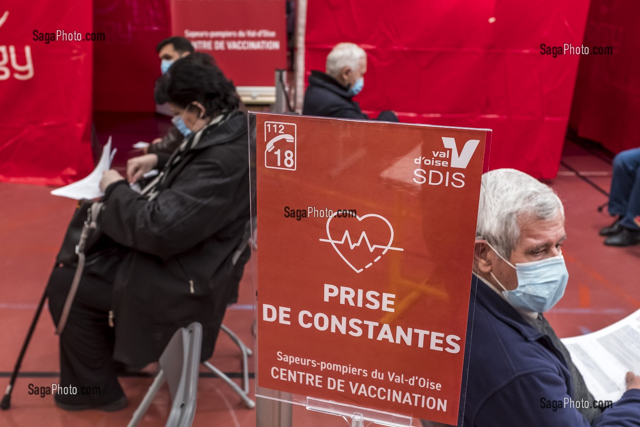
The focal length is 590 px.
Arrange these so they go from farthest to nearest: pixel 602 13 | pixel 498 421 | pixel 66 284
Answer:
1. pixel 602 13
2. pixel 66 284
3. pixel 498 421

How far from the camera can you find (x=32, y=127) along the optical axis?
486cm

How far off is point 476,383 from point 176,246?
4.35 feet

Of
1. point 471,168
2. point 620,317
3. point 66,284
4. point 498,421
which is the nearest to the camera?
point 471,168

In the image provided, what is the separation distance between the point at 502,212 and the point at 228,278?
134 centimetres

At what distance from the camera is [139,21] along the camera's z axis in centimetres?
687

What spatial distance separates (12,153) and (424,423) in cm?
472

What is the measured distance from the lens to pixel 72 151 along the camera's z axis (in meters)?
4.98

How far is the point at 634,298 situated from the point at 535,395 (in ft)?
9.36

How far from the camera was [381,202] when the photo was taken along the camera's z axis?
768mm

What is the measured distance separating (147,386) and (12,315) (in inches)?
40.4

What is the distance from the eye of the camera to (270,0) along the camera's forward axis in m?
4.88

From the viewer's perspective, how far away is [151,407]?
2561mm

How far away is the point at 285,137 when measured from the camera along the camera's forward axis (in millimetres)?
784

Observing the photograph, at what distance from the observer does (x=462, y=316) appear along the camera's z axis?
31.1 inches

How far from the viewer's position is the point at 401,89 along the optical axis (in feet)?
17.6

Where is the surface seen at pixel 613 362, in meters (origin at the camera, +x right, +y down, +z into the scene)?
(0.81, 0.41, 1.62)

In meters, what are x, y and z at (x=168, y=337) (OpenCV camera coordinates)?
(-0.59, 0.48, 2.28)

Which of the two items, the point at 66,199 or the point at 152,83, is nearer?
the point at 66,199

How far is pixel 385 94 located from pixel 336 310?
473 centimetres

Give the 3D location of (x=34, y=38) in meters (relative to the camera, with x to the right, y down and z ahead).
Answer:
(-2.24, -1.37, 4.60)

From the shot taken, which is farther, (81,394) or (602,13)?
(602,13)

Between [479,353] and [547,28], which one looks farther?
[547,28]
